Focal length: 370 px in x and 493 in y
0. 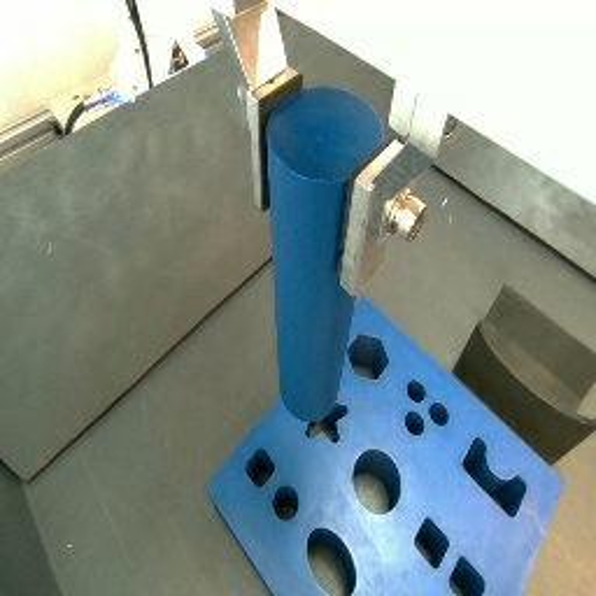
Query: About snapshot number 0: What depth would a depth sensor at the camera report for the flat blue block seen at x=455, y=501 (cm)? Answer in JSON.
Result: {"value_cm": 31.5}
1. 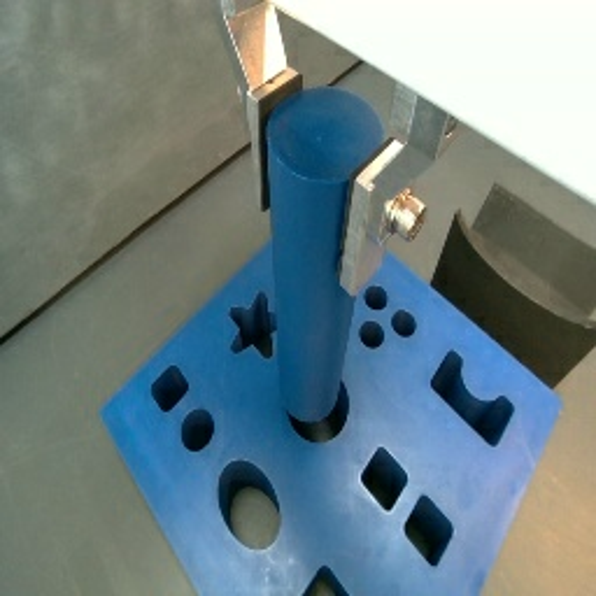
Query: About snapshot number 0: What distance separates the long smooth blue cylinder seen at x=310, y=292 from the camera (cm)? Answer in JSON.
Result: {"value_cm": 14.5}
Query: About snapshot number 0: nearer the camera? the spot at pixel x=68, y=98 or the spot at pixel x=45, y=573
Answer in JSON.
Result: {"value": "spot at pixel x=45, y=573"}
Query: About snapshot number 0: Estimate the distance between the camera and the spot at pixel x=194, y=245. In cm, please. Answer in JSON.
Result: {"value_cm": 44.9}
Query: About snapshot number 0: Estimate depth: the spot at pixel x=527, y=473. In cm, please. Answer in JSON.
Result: {"value_cm": 32.5}
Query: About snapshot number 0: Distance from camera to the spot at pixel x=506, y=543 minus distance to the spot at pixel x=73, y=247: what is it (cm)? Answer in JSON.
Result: {"value_cm": -8.4}
